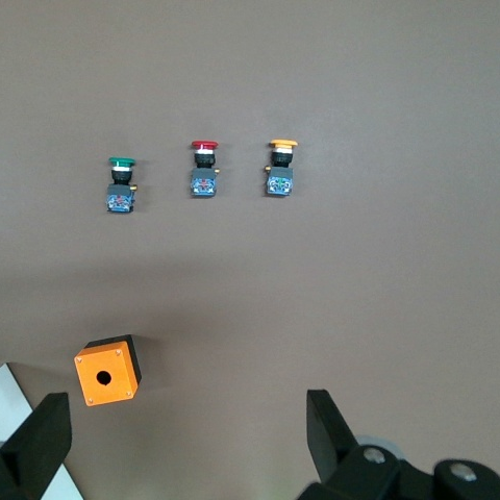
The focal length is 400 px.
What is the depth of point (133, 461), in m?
0.673
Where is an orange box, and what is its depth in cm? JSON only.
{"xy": [106, 364], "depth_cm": 58.5}
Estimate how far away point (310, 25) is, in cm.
57.2
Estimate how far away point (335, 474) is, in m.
0.100
